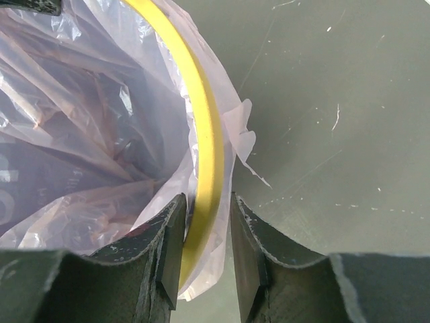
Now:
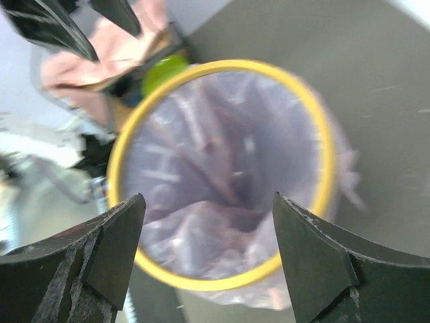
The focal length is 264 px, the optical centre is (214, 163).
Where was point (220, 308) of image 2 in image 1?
hidden
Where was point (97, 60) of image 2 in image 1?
out of view
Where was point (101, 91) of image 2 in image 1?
out of view
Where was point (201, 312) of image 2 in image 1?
hidden
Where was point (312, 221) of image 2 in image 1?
on the gripper
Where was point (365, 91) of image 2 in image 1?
[266, 9]
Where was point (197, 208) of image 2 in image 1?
[53, 211]
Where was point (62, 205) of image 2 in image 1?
out of view
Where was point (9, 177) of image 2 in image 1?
out of view
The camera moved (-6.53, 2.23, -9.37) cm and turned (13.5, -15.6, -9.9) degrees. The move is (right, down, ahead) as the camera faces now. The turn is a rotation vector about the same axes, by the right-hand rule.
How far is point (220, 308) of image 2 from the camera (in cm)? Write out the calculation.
In image 1: hidden, so can't triangulate
Estimated depth ≈ 50.1 cm
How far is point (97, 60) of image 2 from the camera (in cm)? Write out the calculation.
In image 1: out of view, so can't triangulate
Estimated depth ≈ 20.9 cm
